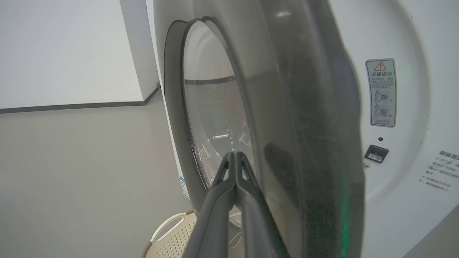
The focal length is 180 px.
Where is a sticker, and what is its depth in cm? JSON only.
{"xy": [380, 67], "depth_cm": 17.6}
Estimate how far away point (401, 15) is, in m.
0.144
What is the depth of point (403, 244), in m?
0.208
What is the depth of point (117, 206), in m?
0.656
